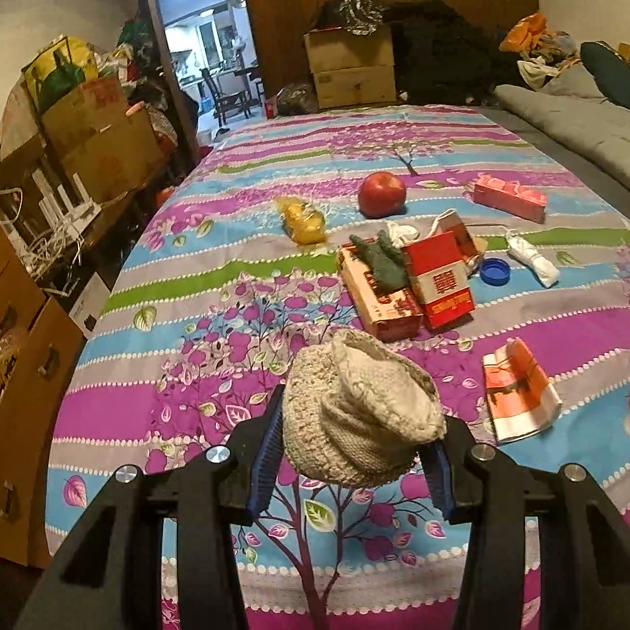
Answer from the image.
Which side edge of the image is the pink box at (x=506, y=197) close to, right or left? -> Right.
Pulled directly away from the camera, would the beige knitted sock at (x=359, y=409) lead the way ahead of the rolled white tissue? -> No.
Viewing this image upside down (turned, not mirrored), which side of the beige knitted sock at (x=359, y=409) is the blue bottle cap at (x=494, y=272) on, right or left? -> Left.
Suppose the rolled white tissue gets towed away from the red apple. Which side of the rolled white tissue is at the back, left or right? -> Left.
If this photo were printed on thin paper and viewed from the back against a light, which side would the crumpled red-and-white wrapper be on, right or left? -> Left.
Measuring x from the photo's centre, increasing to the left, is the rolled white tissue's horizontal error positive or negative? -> Negative.
